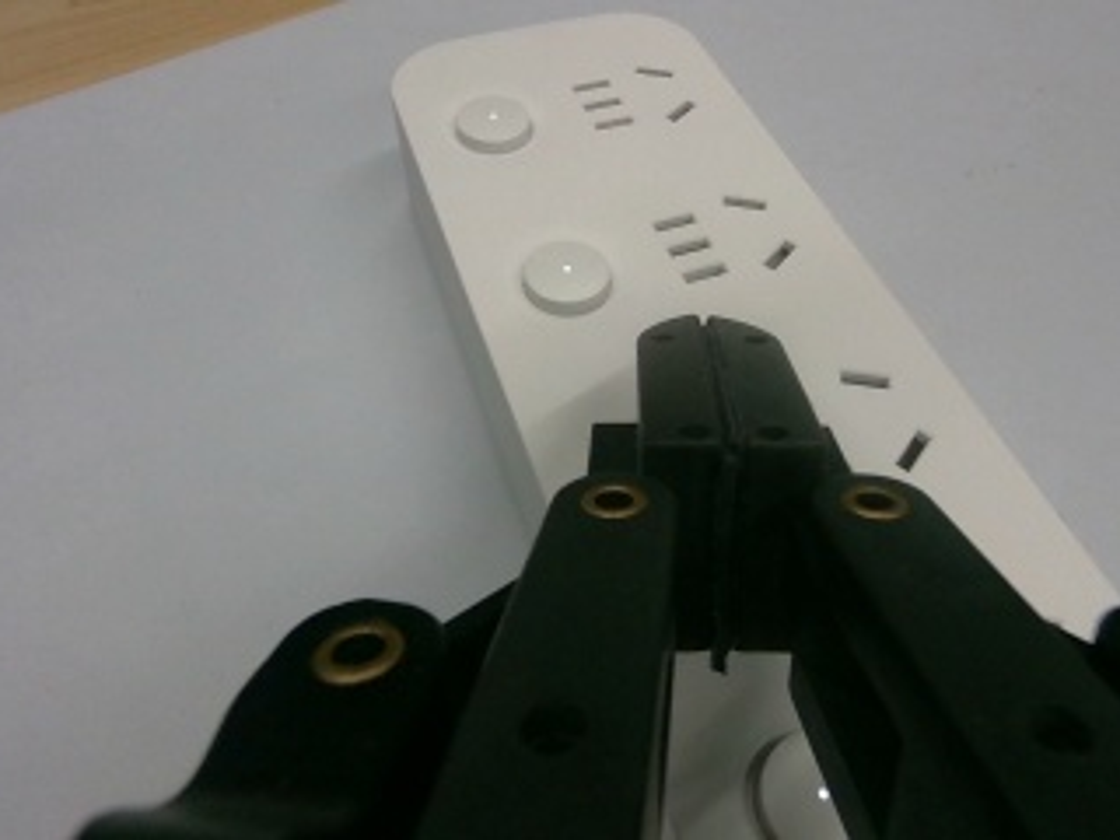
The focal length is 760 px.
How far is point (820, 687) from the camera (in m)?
0.07
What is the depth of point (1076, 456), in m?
0.15
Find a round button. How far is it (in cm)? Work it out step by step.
Pixel: (568, 271)
Edge pixels: (523, 278), (610, 278)
Apparent size = 610 - 523 = 87 px
Actual size ≈ 1.5 cm
Distance = focal length · actual size / apparent size = 760 · 1.5 / 87 = 13.1 cm
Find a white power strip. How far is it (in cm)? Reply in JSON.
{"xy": [617, 208], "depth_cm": 14.1}
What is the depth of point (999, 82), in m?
0.23
